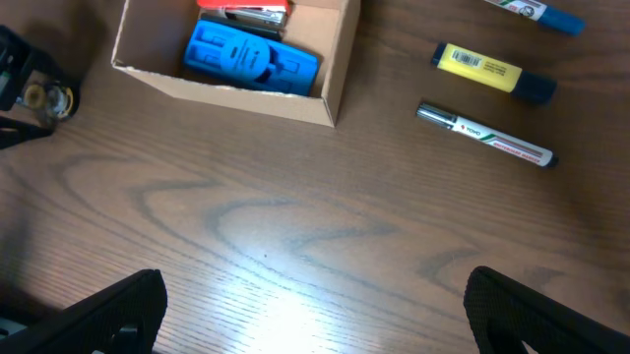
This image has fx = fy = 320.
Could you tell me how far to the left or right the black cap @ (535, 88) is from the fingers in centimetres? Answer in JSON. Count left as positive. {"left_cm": -21}
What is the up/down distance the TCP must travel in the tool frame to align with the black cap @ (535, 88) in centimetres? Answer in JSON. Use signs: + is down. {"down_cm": -2}
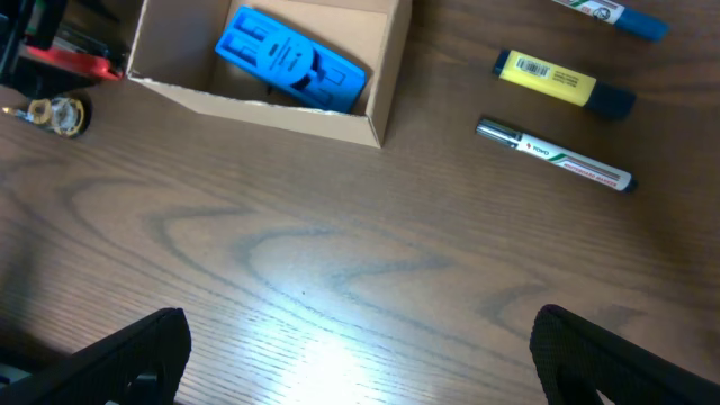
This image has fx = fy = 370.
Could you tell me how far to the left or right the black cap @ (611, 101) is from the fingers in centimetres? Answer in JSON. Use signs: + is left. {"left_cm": -21}
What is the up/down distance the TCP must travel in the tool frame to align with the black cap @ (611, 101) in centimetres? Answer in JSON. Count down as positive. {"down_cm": -2}
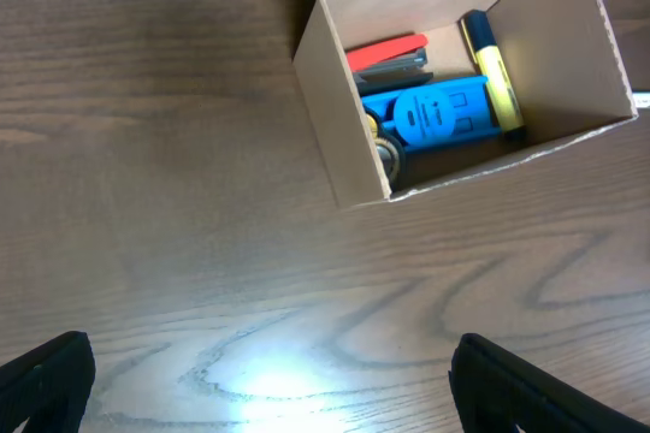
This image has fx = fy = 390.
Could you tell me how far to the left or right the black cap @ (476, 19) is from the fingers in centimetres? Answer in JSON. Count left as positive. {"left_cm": -18}
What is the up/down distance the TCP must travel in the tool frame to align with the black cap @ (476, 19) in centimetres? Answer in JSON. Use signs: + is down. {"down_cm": -8}
